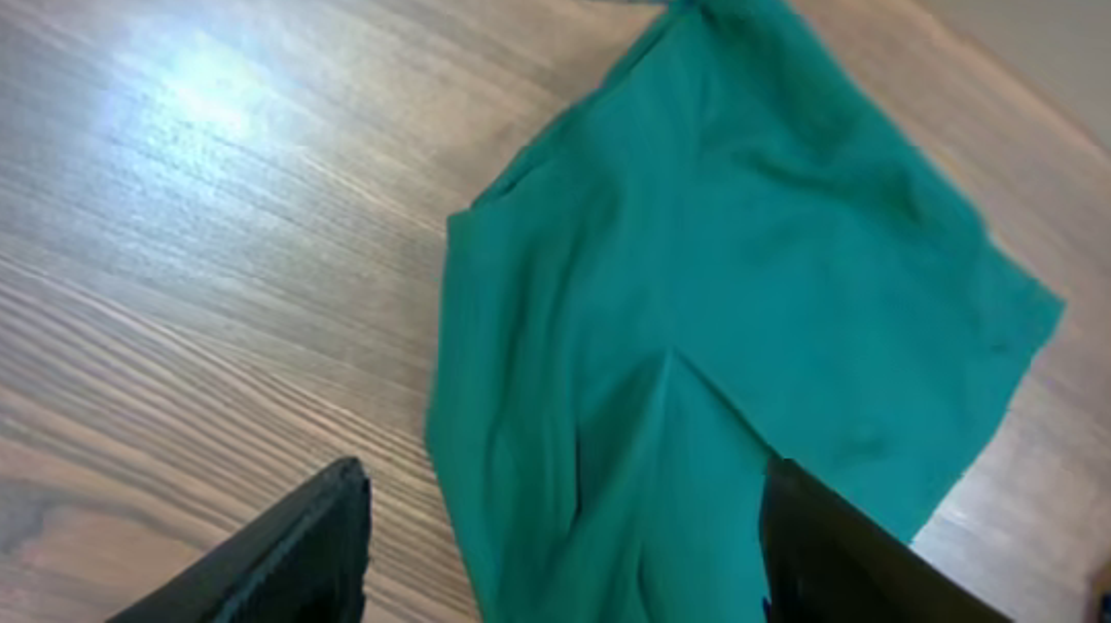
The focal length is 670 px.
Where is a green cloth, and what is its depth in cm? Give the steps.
Pixel: (737, 297)
Edges: (472, 583), (914, 149)
Apparent span = √((914 - 472)² + (583 - 149)²) = 619 px
True span ≈ 47.0 cm
Distance from the camera = focal length · true span / apparent span = 670 · 47.0 / 619 = 50.9 cm
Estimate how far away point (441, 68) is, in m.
0.456
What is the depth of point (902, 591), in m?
0.060
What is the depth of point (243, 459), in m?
0.415
